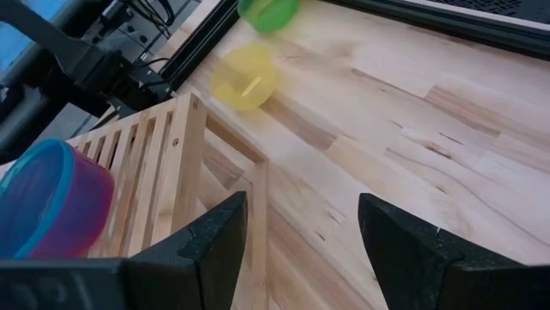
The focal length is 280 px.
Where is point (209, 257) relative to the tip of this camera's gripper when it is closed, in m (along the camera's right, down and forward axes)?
(-0.027, 0.005, -0.044)

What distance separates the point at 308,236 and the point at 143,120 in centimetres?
23.8

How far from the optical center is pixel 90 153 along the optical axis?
0.328m

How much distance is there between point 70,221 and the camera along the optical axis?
0.764ft

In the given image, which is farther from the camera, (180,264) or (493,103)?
(493,103)

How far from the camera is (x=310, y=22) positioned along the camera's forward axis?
0.512 m

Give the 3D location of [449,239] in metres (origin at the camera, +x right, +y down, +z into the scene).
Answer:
(0.042, 0.020, 0.068)

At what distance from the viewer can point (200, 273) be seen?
6.0 cm

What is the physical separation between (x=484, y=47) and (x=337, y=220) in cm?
28.8

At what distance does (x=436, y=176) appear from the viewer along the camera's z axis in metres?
0.316

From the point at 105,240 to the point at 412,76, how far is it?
410 mm

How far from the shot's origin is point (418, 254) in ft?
0.222

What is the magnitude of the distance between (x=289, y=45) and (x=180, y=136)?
12.97 inches

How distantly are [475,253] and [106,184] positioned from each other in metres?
0.299

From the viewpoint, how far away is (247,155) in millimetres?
403

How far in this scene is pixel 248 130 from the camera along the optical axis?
47.2 centimetres

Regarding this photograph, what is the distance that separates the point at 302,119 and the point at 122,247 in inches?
11.48

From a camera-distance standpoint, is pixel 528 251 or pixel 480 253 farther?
pixel 528 251

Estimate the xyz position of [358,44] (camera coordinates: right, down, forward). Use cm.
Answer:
(12.8, -18.0, 44.3)

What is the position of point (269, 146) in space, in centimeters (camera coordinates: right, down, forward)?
(-1.4, -1.7, 43.8)

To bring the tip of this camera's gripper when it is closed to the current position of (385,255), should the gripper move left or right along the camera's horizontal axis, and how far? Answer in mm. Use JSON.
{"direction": "right", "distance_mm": 22}

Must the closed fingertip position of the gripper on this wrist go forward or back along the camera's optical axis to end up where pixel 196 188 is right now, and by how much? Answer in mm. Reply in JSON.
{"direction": "forward", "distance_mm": 155}

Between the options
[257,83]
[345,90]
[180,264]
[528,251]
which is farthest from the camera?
[257,83]

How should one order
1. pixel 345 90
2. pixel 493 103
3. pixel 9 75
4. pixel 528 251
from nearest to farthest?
1. pixel 528 251
2. pixel 493 103
3. pixel 345 90
4. pixel 9 75

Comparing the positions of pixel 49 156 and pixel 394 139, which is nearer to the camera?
pixel 49 156

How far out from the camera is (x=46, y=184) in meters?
0.280

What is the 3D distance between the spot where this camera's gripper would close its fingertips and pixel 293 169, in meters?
0.294
